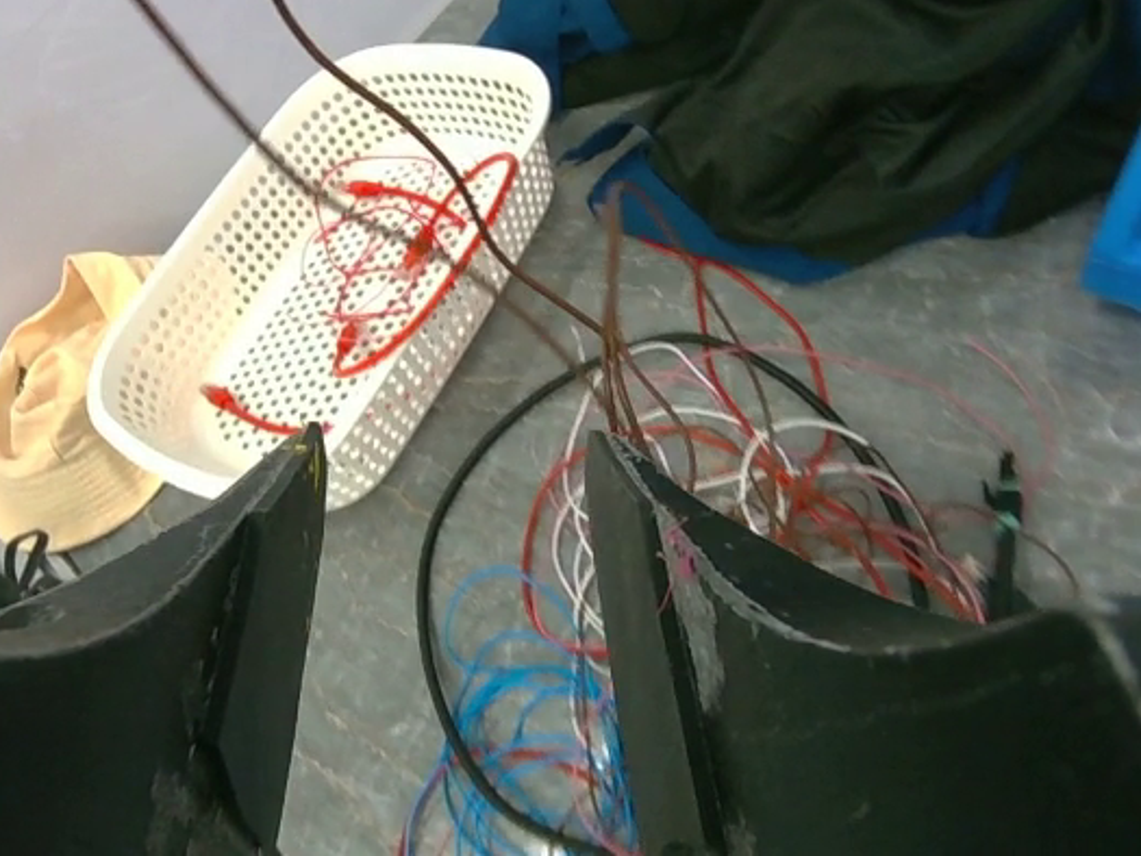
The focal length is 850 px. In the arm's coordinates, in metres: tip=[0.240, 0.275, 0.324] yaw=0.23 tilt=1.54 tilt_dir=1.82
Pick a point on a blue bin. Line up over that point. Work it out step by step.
Blue bin: at (1126, 270)
Going straight down, the gripper lands at: (736, 783)
Offset right in the image ≈ 0.217 m
Offset up in the image ≈ 0.180 m
Image right, in the arm's axes = (cos(yaw), sin(yaw)) = (cos(0.23), sin(0.23)) = (0.974, 0.228)
Image up, in the arm's axes = (-sin(yaw), cos(yaw)) = (-0.228, 0.974)
Move = offset right × image right + offset up × image up = 0.217 × (0.974, 0.228) + 0.180 × (-0.228, 0.974) = (0.170, 0.225) m
Target = tip + move = (0.240, 0.275) + (0.170, 0.225) = (0.410, 0.500) m
Length of the move = √(0.170² + 0.225²) = 0.282 m
Lined up before moving (within 0.02 m)? 0.282 ≥ 0.02, so no
